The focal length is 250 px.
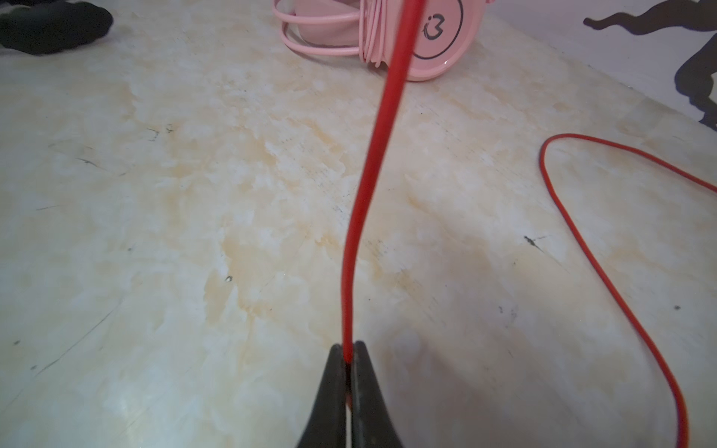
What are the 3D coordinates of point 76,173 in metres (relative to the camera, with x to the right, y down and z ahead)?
(-0.197, -0.027, 0.183)

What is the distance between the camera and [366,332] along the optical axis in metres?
0.143

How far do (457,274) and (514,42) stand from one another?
345 mm

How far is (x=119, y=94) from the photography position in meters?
0.229

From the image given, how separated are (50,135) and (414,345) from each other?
0.306 m

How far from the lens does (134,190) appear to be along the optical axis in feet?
0.586

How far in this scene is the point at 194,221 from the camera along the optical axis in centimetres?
17.0

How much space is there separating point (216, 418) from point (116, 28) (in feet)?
1.265

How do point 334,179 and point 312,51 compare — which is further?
point 312,51

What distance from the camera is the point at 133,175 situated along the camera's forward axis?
18.5 centimetres

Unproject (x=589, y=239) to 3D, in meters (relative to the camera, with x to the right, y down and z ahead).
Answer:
(0.180, 0.019, 0.187)

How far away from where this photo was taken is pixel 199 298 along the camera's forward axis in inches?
5.74

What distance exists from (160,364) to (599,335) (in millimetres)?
249

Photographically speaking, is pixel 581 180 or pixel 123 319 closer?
pixel 123 319

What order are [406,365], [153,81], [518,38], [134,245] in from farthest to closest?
[518,38] → [153,81] → [134,245] → [406,365]

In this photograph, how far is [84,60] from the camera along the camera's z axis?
0.250m

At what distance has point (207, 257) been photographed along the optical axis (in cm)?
15.8
